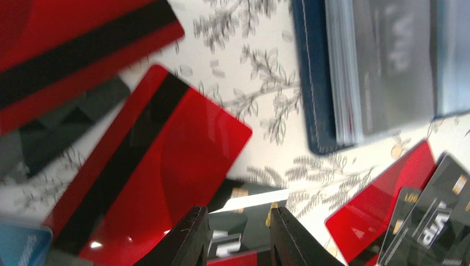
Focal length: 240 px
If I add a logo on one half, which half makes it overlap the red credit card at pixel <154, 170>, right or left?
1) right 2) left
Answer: 2) left
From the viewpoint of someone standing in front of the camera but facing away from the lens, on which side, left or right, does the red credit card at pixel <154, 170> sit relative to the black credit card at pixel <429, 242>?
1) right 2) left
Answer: 2) left
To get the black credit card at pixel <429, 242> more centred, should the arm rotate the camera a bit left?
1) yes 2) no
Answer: 2) no
